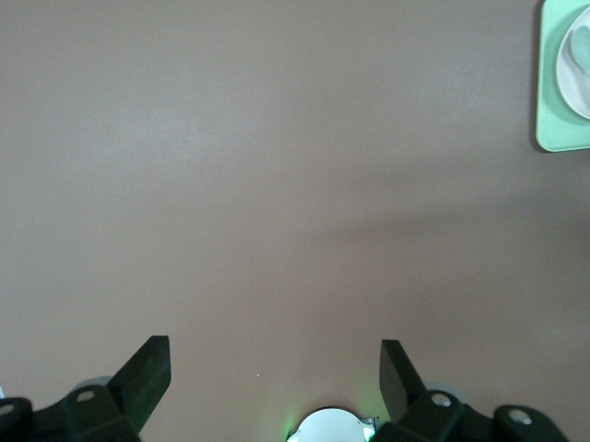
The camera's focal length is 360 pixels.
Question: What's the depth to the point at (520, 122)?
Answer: about 63.2 centimeters

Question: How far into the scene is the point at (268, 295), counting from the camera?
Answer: about 68.9 centimeters

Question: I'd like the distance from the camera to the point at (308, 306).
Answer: about 69.5 centimeters

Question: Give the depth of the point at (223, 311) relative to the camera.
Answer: about 69.5 centimeters

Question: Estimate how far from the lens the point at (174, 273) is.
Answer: about 67.7 centimeters

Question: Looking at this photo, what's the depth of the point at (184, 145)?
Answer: about 63.0 centimeters

